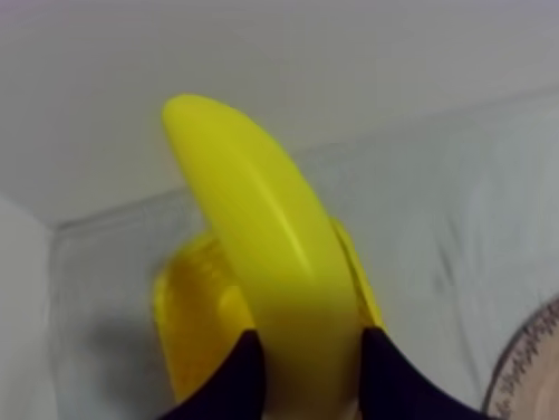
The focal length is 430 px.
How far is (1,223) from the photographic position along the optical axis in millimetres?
467

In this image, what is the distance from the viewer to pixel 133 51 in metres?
0.375

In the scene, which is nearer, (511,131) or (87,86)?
(87,86)

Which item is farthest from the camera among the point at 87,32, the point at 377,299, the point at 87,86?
the point at 377,299

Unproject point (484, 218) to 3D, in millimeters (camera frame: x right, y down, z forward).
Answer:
(238, 9, 461)

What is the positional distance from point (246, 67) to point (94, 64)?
0.153 m

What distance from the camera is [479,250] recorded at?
449mm

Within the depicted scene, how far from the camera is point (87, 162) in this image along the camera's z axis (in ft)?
1.604

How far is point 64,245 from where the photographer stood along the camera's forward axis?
1.868ft

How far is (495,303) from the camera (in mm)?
421

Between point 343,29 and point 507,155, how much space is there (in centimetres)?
26.3

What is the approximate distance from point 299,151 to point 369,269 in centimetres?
17.6

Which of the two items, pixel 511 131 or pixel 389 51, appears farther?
pixel 511 131

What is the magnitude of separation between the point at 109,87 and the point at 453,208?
1.316 ft

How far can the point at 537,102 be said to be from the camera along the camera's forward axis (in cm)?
50.4

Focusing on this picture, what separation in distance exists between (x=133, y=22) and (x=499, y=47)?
1.312 feet

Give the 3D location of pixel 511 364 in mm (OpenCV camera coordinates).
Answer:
(241, 162, 383)

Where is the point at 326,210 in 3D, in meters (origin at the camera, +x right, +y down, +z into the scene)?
(0.055, 0.001, 0.506)

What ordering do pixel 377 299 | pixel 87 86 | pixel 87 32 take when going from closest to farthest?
pixel 87 32
pixel 87 86
pixel 377 299

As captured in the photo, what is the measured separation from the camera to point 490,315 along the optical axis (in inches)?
16.42

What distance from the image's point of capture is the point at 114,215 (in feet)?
1.872

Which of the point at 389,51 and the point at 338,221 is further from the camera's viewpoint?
the point at 338,221

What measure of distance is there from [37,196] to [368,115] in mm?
442
